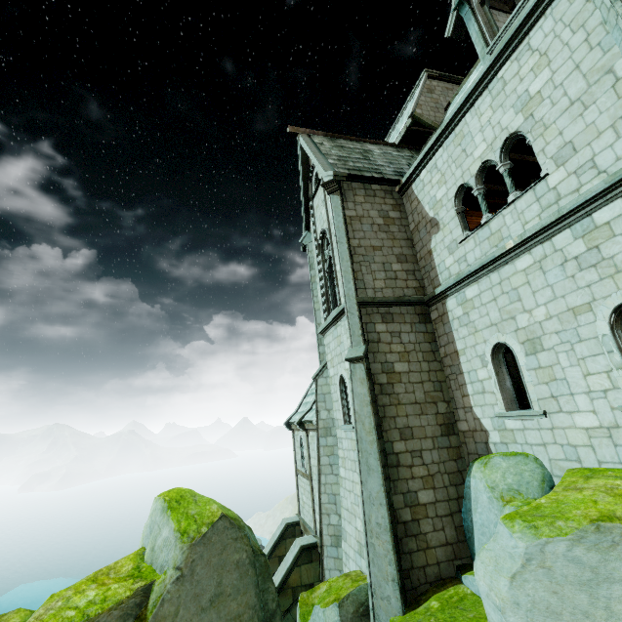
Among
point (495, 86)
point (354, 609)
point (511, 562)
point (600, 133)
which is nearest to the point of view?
point (511, 562)

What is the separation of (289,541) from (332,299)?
15.5 m

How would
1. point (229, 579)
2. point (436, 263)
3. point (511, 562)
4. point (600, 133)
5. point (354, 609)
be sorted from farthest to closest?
point (436, 263) → point (354, 609) → point (600, 133) → point (229, 579) → point (511, 562)

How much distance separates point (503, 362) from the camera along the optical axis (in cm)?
918

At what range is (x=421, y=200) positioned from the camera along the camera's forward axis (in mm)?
12353

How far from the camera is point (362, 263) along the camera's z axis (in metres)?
11.9

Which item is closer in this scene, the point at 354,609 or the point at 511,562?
the point at 511,562

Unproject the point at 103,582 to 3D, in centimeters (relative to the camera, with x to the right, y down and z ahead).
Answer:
(-347, 456, 526)

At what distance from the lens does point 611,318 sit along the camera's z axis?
6.34 m

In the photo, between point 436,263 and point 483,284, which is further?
point 436,263

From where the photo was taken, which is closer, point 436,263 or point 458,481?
point 458,481

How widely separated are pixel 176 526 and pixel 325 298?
10.1m

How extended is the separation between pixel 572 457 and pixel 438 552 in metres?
4.50

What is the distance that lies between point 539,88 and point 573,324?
587 cm

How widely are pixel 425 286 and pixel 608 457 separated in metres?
7.17

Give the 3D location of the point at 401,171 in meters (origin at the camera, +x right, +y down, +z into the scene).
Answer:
(4.47, -6.85, 15.30)

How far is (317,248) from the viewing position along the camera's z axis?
1512 cm

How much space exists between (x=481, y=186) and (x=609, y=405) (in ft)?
21.8

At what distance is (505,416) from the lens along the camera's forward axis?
866 centimetres

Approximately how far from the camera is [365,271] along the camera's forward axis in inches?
463

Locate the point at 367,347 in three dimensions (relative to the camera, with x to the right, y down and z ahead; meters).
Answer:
(1.93, 1.22, 10.56)

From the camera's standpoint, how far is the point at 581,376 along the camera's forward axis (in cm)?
689

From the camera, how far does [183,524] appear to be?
5796 millimetres
